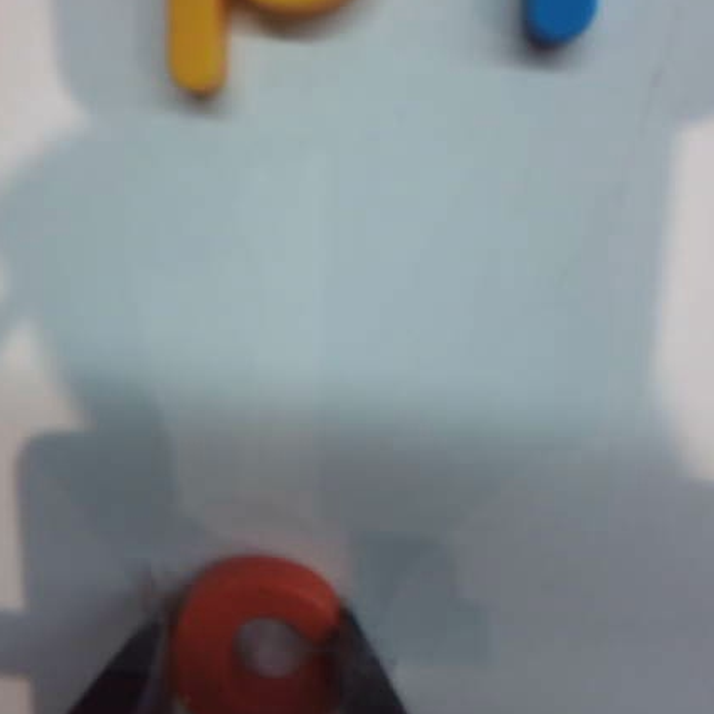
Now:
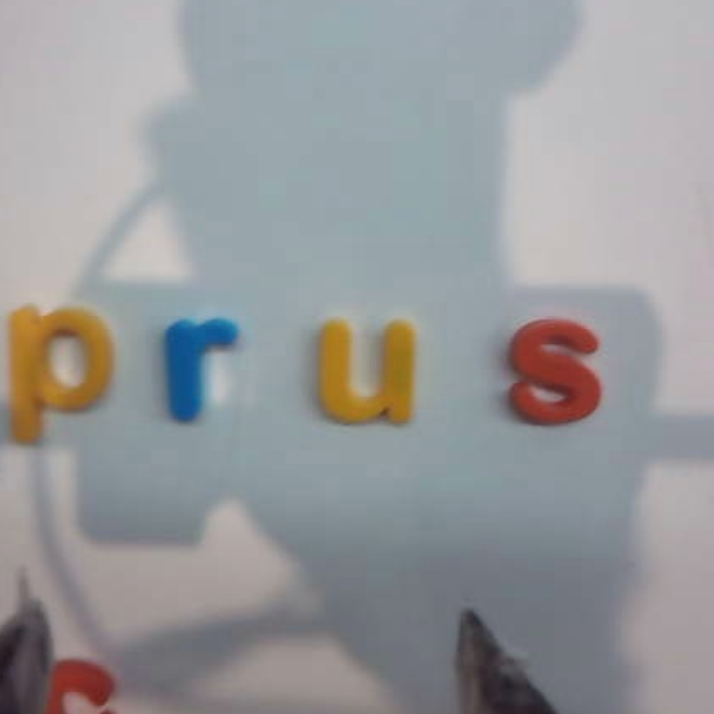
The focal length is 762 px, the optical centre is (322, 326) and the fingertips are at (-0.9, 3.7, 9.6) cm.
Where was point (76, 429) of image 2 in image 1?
[300, 74]
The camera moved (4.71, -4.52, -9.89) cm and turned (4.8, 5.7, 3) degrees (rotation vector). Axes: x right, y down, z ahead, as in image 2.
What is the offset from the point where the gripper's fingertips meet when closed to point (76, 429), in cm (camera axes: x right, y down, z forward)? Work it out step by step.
Same point in image 1: (300, 74)
Lens distortion: small
Corrected for the turn = (300, 74) rotated by (-4.8, -5.7, -3) degrees = (214, 145)
Disparity in y = 145 - 429 = -284 px
Pixels from centre = 145 - 326 = -181 px
Depth = (focal length * move down - pixels from centre * move ahead) / disparity = (762 * (-4.52) - (-181) * (-9.89)) / (-284) = (-3444.24 - 1790.09) / (-284) = -5234.33 / (-284) = 18.4 cm
Right of the camera = (x - centre x) * depth / focal length = (76 - 322) * 18.4 / 762 = -5.9 cm
Down from the camera = (y - centre y) * depth / focal length = (429 - 326) * 18.4 / 762 = 2.5 cm
Offset = (right, down, depth) - fingertips = (-5.9, 2.5, 18.4) - (-0.9, 3.7, 9.6) = (-5.0, -1.2, 8.8) cm
Between the fingers? no
